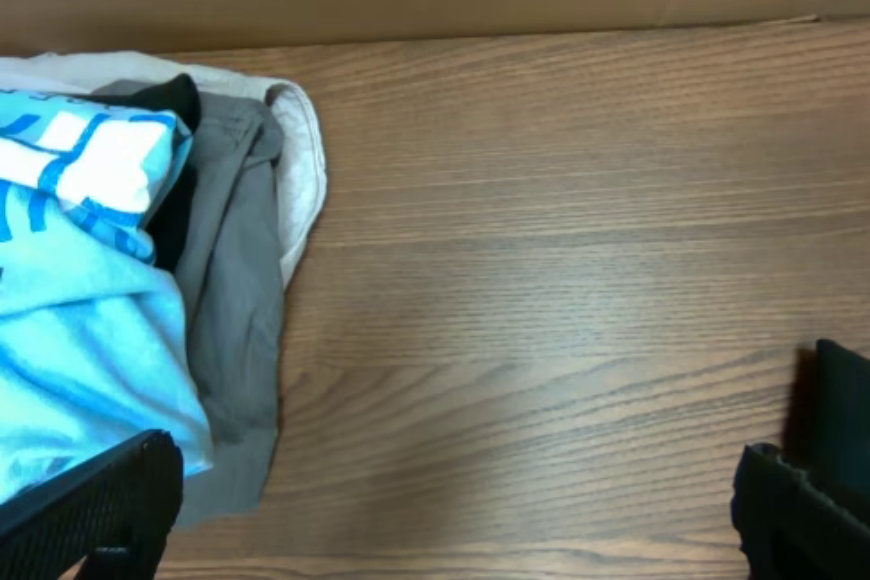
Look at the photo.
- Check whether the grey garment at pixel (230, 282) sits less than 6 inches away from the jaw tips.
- No.
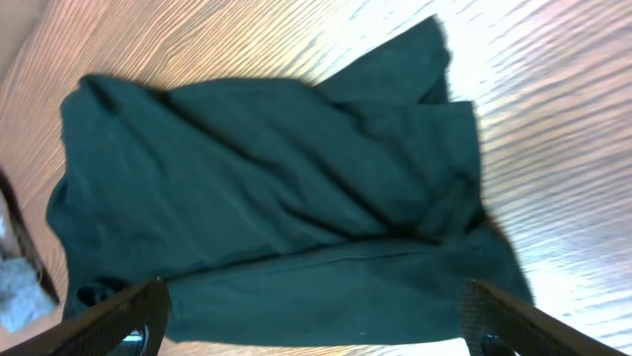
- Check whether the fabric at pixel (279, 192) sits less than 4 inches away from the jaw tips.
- No.
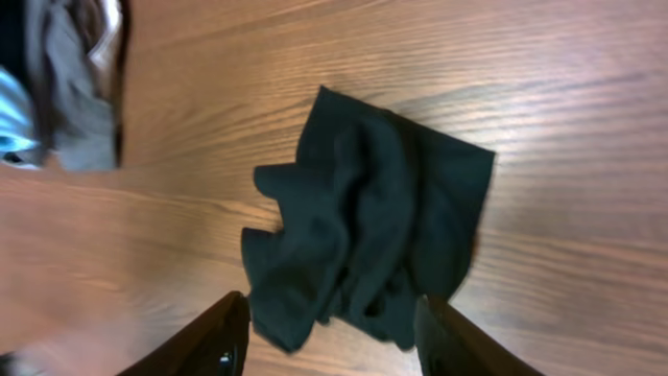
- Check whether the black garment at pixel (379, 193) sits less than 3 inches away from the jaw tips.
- No.
